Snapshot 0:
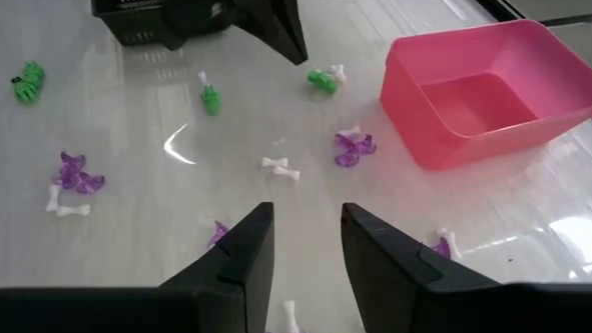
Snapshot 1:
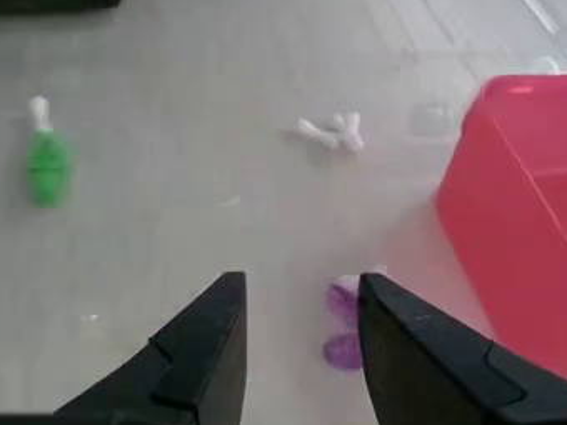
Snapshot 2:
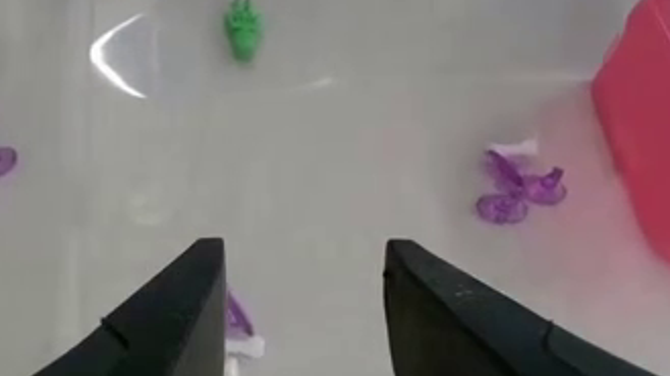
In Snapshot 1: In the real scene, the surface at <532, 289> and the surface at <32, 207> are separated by 21 centimetres, point to point.
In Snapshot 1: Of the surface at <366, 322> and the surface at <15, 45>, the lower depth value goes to the surface at <366, 322>.
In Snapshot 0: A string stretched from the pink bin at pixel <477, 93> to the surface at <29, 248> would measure 47 centimetres.
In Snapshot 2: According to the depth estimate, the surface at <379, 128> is 33 centimetres from the camera.
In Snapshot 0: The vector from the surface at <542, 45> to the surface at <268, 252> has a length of 41 centimetres.
